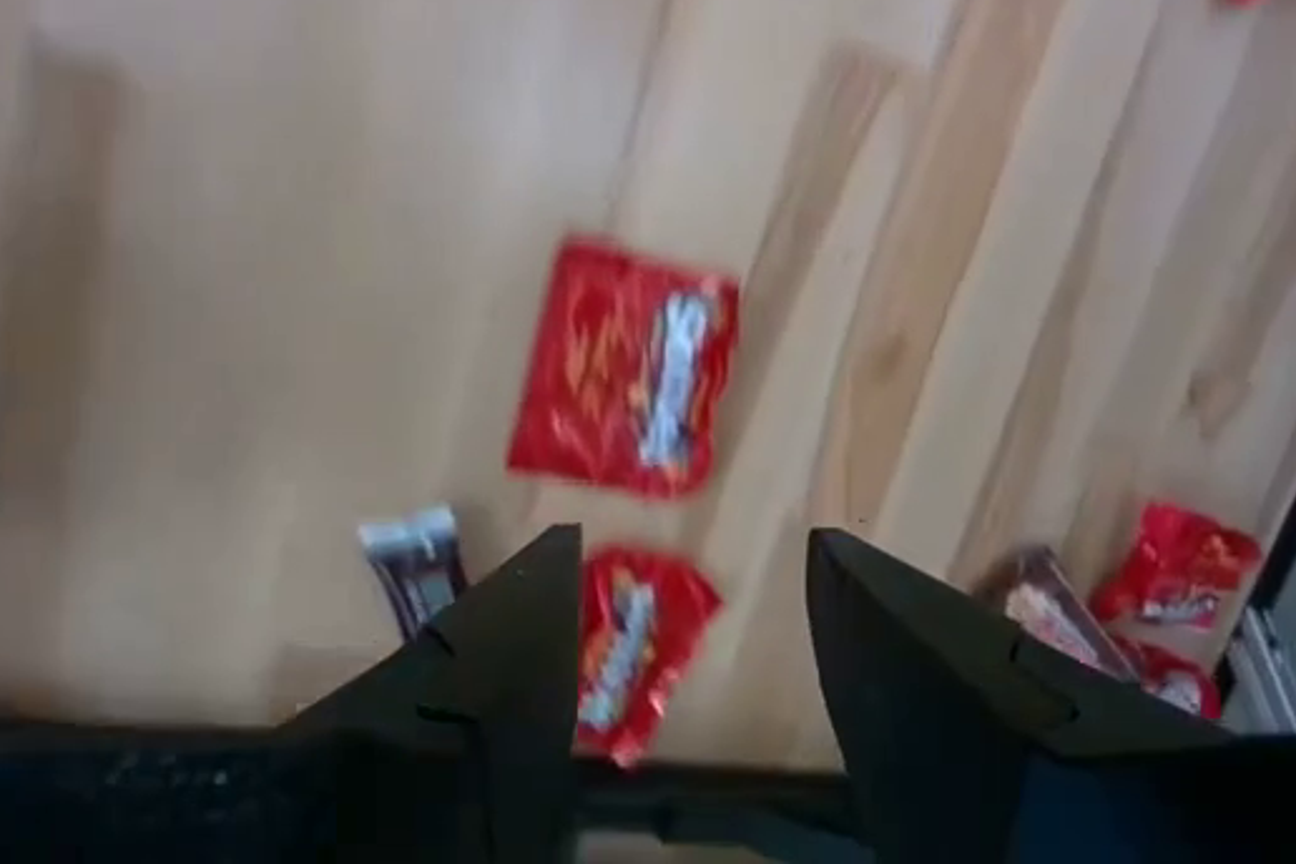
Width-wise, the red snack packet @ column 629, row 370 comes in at 6.8 cm.
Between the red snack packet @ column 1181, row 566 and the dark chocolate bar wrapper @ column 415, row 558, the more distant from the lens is the red snack packet.
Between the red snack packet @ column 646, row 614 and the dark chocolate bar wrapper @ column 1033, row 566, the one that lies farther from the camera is the dark chocolate bar wrapper.
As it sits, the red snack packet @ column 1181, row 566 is 2.4 cm tall.
